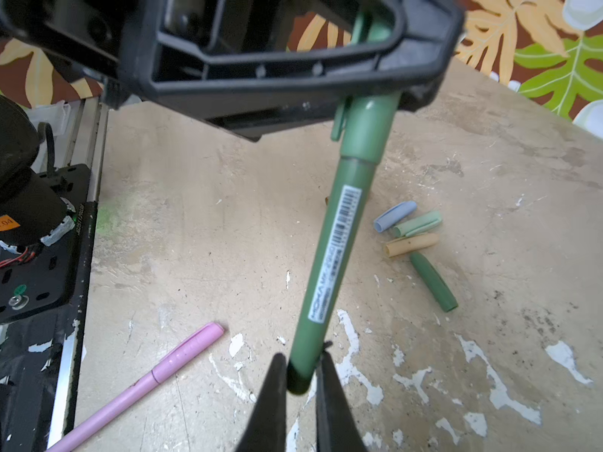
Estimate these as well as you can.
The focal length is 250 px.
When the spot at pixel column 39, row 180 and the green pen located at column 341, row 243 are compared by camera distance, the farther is the spot at pixel column 39, row 180.
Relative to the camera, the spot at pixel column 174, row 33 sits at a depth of 67 millimetres.
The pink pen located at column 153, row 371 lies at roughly 195 millimetres from the camera.
